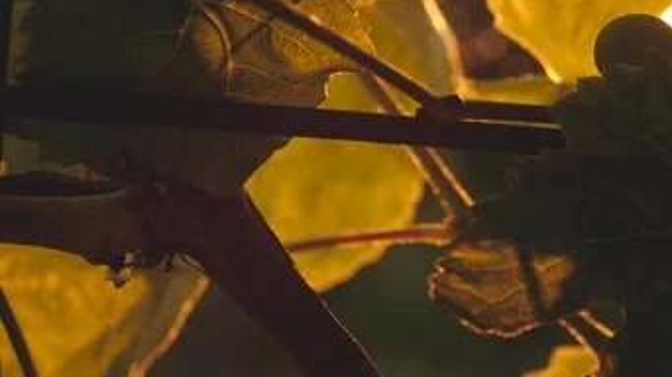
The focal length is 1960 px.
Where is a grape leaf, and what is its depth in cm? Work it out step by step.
Location: (179, 46)
Edge pixels: (22, 57), (368, 38)
Size in the image = sqrt((368 - 22)**2 + (57 - 38)**2) = 347 px
Physical size ~ 6.3 cm
Depth = focal length * physical size / size in the image = 1960 * 6.3 / 347 = 35.6 cm
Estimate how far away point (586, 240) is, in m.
0.343
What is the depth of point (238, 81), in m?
0.363
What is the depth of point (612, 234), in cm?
34.3
